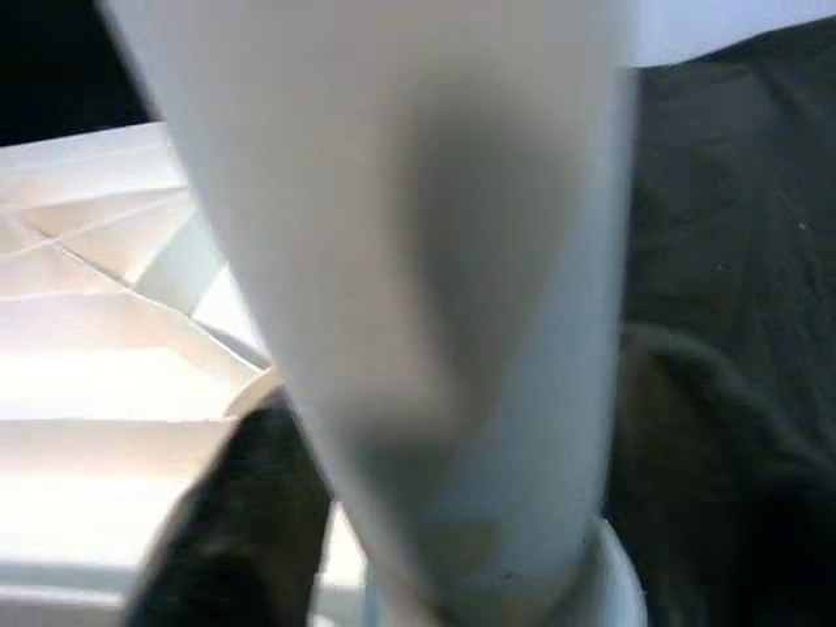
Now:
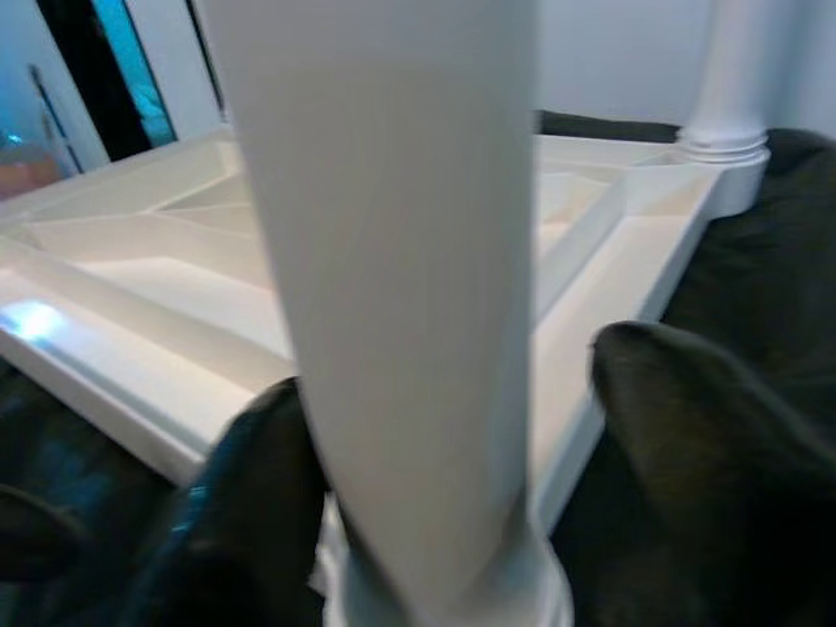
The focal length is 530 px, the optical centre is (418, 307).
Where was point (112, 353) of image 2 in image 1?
out of view
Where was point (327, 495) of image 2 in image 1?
on the gripper
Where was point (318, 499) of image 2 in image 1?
on the gripper
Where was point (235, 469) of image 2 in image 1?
on the gripper
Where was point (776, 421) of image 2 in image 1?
on the gripper
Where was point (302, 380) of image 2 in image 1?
on the gripper
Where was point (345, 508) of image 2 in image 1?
moved
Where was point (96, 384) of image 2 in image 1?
out of view
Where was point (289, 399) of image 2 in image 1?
on the gripper
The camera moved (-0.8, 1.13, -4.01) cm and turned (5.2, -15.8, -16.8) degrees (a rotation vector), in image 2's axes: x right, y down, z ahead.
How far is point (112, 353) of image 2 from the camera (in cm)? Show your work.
In image 1: out of view, so can't triangulate
Estimated depth ~ 23.1 cm
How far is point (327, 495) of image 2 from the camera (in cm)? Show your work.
In image 1: it moves with the camera, so can't triangulate
Estimated depth ~ 7.4 cm
